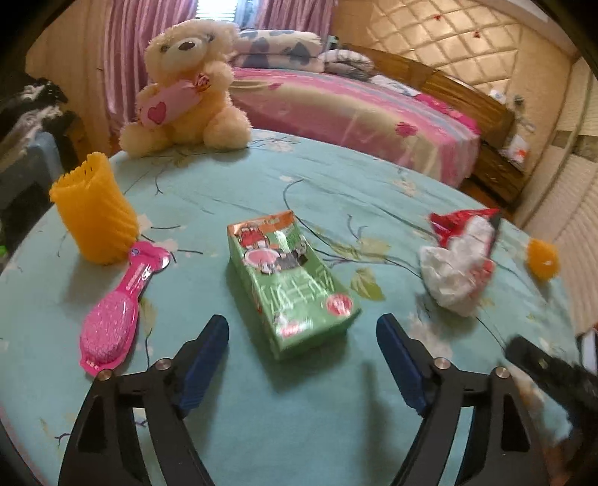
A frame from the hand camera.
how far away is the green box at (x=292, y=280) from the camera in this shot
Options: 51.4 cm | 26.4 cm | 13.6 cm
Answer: 13.6 cm
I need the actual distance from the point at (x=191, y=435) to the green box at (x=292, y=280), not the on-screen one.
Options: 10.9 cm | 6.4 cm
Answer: 10.9 cm
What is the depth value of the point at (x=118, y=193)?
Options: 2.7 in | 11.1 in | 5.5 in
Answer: 5.5 in
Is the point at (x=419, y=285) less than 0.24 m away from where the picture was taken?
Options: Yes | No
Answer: Yes
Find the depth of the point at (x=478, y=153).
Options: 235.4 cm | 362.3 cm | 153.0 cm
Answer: 153.0 cm
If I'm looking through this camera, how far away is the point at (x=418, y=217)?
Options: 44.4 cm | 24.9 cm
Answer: 24.9 cm
